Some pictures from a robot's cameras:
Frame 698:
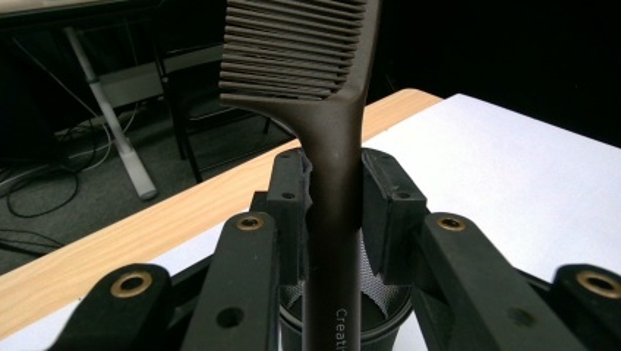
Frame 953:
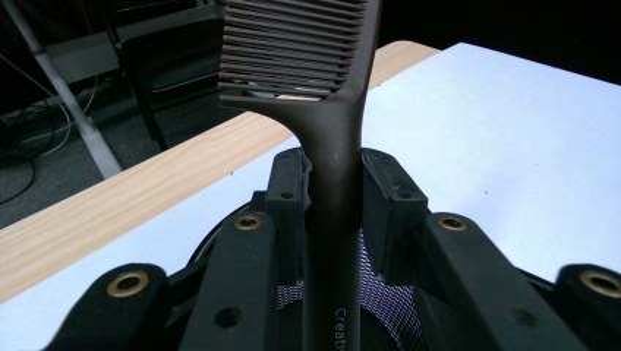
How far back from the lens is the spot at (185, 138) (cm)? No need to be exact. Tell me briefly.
The camera is 135 cm from the spot at (185, 138).
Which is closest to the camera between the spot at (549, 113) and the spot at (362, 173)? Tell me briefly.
Looks like the spot at (362, 173).
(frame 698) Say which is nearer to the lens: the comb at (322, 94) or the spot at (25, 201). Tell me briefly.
I'd say the comb at (322, 94).
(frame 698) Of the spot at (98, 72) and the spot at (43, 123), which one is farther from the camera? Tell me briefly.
The spot at (98, 72) is further away.
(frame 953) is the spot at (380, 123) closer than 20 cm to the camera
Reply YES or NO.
NO
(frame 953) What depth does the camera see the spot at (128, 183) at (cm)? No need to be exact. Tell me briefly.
Somewhere near 30 cm.
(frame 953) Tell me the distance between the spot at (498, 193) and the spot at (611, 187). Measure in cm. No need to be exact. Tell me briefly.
roughly 9 cm
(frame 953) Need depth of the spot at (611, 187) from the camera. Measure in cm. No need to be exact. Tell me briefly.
Somewhere near 25 cm.
